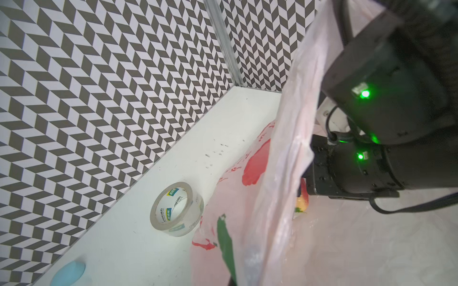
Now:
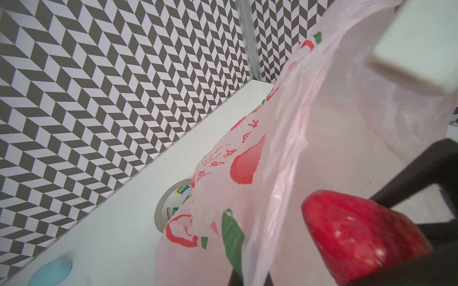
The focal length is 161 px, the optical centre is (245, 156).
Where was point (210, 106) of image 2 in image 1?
[197, 115]
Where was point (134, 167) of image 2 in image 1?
[132, 177]
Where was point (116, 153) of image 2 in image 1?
[114, 166]
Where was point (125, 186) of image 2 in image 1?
[125, 195]
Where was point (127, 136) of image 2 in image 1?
[123, 150]
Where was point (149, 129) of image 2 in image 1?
[143, 142]
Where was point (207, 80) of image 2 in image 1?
[191, 92]
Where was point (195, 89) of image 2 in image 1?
[180, 101]
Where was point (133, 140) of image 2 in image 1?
[129, 153]
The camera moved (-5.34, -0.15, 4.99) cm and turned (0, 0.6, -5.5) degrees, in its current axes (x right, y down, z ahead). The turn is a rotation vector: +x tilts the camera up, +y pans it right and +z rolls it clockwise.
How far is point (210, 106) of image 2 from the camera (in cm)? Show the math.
Same point in image 1: (197, 115)
Lens distortion: small
Without the rotation = (197, 115) rotated by (0, -0.6, 5.5) degrees = (199, 110)
Disparity in x = 199 - 210 = -11 px
Pixels from centre = 199 - 245 = -46 px
Depth = (focal length * move right - pixels from centre * move ahead) / disparity = (161 * (-5.34) - (-46) * 4.99) / (-11) = (-859.74 - (-229.54)) / (-11) = -630.2 / (-11) = 57.3 cm
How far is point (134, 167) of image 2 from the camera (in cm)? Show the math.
Same point in image 1: (132, 177)
Lens distortion: small
Without the rotation = (132, 177) rotated by (0, -0.6, 5.5) degrees = (128, 166)
Disparity in x = 128 - 134 = -6 px, too small to triangulate
Depth ≈ 46.0 cm
